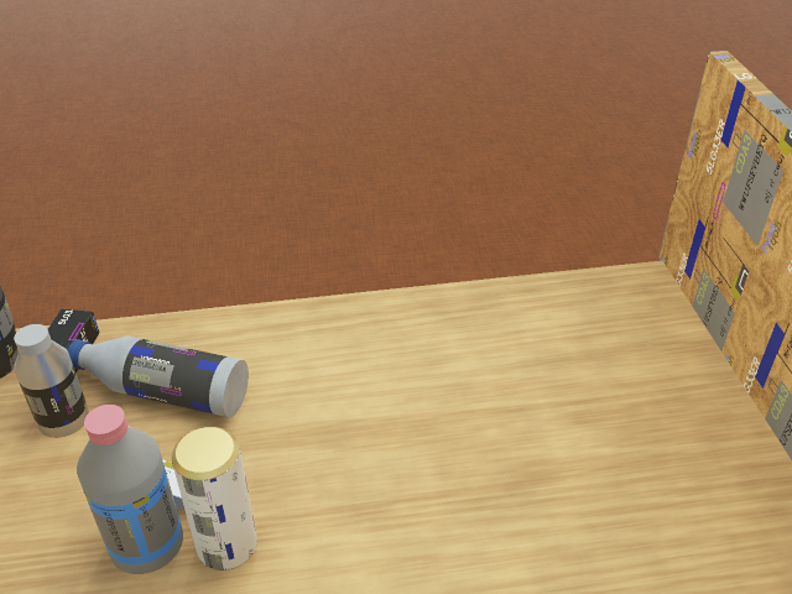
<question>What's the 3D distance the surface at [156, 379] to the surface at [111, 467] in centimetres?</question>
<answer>20 cm</answer>
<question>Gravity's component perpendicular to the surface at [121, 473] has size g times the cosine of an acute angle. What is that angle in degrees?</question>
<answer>59 degrees</answer>
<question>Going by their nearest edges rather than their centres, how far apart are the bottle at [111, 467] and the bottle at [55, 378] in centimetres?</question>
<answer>13 cm</answer>
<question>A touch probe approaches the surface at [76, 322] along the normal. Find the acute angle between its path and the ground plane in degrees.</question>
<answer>89 degrees</answer>
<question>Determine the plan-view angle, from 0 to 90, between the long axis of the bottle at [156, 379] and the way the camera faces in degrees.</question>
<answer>74 degrees</answer>
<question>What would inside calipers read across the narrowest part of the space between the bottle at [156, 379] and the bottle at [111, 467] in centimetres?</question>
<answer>11 cm</answer>
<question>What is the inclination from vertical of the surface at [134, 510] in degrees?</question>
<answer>0 degrees</answer>
